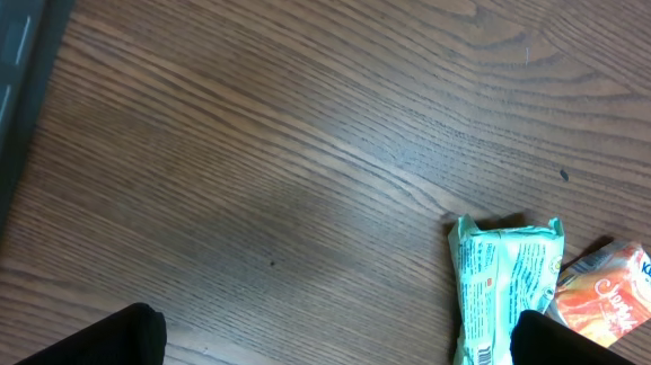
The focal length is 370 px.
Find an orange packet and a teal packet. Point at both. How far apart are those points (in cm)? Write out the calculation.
Orange packet: pixel (613, 292), depth ≈ 24.9 cm
Teal packet: pixel (508, 258), depth ≈ 23.8 cm
Offset across the image ≈ 8.2 cm
Depth offset = 24.9 - 23.8 = 1.1 cm
Total distance = sqrt(offset across the image^2 + depth offset^2) = sqrt(8.2^2 + 1.1^2) = 8.3 cm
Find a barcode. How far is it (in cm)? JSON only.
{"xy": [485, 352], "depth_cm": 25.1}
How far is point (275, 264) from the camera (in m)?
0.255
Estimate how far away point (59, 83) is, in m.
0.229
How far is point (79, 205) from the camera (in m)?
0.239
